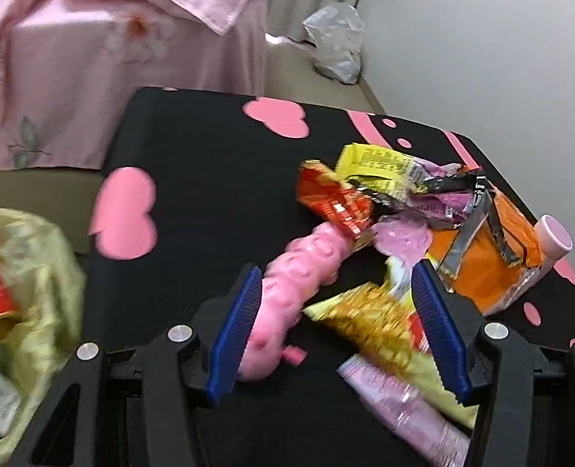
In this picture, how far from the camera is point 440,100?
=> 41 inches.
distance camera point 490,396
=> 2 inches.
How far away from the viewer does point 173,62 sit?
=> 15 inches.
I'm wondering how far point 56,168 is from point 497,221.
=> 26 inches.
